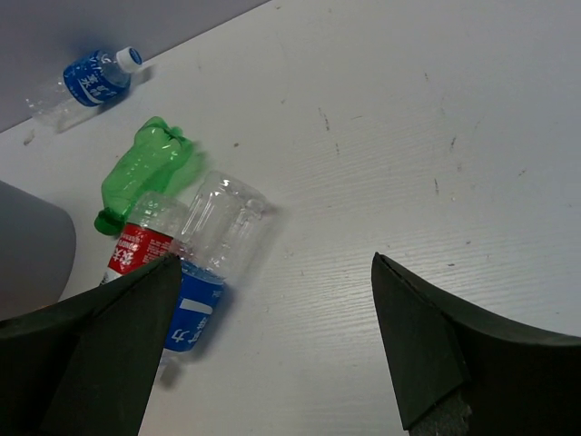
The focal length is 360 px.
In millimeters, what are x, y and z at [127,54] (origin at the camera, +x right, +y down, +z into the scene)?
(-233, -241, 502)

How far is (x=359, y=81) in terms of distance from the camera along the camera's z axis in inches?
14.63

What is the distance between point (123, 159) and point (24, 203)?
5.97 inches

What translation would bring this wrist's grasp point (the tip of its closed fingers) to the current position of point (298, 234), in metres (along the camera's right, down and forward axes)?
(0.013, -0.005, 0.194)

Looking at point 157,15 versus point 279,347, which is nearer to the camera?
point 279,347

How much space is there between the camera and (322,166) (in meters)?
0.357

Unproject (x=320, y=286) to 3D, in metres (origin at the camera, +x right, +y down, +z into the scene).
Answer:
(0.027, 0.056, 0.317)

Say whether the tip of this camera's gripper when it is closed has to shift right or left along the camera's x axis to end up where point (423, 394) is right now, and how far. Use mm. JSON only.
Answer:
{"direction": "right", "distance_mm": 41}

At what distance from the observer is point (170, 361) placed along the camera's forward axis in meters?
0.357

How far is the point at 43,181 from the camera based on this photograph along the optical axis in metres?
0.572

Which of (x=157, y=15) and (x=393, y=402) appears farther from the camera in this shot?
(x=157, y=15)

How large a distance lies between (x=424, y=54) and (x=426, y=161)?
0.388 ft

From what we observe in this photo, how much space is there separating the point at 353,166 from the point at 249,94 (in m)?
0.179

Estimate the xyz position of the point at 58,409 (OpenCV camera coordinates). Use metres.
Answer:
(-0.048, 0.038, 0.073)

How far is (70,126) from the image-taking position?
591mm

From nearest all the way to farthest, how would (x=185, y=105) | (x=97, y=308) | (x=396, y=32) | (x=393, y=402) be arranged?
(x=97, y=308), (x=393, y=402), (x=396, y=32), (x=185, y=105)

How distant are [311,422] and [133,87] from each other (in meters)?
0.525

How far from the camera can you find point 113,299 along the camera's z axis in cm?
9.4

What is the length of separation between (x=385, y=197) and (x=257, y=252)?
13.5 cm

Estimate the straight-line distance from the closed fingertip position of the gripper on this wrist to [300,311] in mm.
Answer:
180

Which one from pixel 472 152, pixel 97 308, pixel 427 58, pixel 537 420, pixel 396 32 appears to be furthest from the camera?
pixel 396 32

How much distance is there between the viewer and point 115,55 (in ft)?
1.676

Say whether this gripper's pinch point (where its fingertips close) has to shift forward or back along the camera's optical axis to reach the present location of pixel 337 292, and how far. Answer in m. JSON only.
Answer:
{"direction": "forward", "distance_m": 0.159}

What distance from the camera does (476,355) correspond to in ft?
0.219

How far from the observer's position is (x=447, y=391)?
0.079 m

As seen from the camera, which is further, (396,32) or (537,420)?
(396,32)

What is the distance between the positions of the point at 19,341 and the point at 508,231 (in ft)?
0.975
